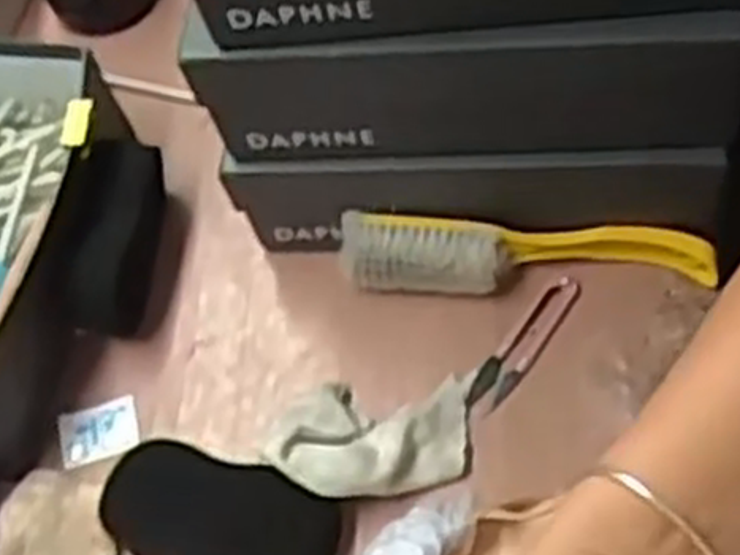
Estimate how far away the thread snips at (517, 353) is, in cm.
74.8
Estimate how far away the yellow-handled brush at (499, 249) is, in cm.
75.4
